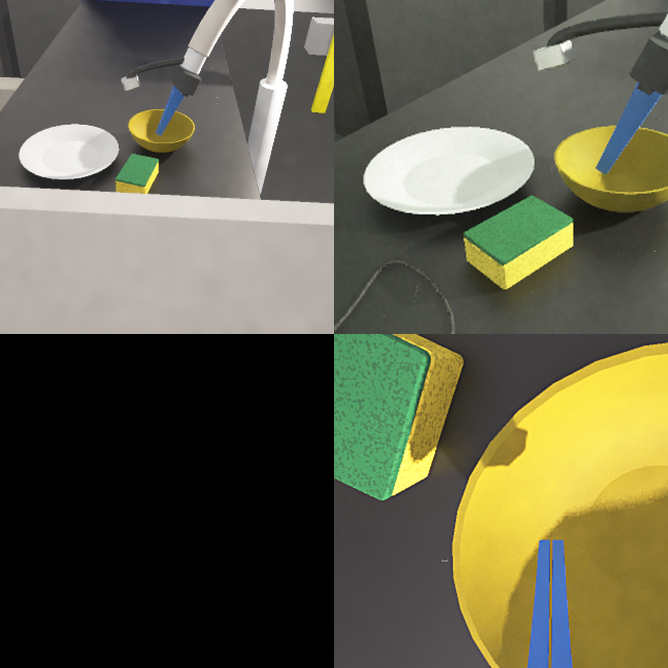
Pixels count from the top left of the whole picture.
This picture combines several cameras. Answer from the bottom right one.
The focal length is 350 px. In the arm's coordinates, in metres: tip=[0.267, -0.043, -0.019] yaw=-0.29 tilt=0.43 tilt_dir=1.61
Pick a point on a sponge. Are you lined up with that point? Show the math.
Sponge: at (360, 394)
Going straight down, the gripper lands at: (566, 502)
Offset right in the picture ~ -0.079 m
Offset up in the picture ~ 0.053 m
Picture right, in the arm's axes = (cos(yaw), sin(yaw)) = (cos(-0.29), sin(-0.29)) = (0.958, -0.286)
Picture up, in the arm's axes = (-sin(yaw), cos(yaw)) = (0.286, 0.958)
Move = offset right * picture right + offset up * picture up = -0.079 * (0.958, -0.286) + 0.053 * (0.286, 0.958) = (-0.061, 0.073) m
New position = tip + move = (0.267, -0.043) + (-0.061, 0.073) = (0.206, 0.030) m
Length of the move = sqrt((-0.061)**2 + 0.073**2) = 0.095 m
Lined up (within 0.02 m)? 0.095 >= 0.02, so no
